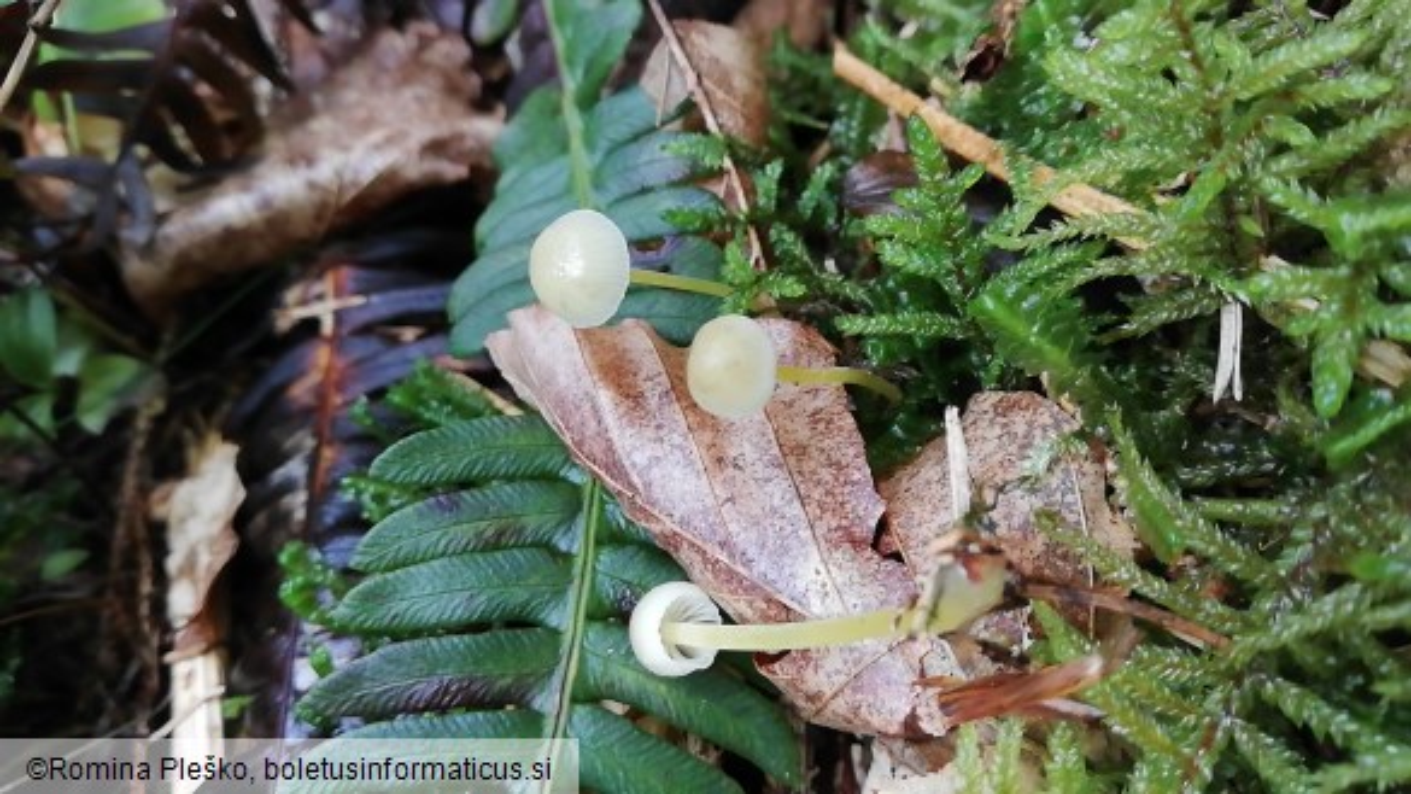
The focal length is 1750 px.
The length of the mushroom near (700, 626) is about 1.5 in.
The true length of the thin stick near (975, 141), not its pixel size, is 1.7 in.
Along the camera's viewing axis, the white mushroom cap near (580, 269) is 7.1 in out.
